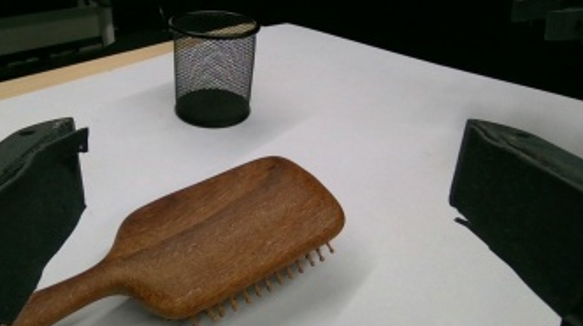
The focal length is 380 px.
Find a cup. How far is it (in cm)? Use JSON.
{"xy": [208, 65], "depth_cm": 36.3}
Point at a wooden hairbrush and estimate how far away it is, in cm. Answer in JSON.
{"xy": [208, 244], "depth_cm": 20.7}
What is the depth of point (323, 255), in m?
0.258
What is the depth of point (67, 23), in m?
1.514
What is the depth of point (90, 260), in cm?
24.2
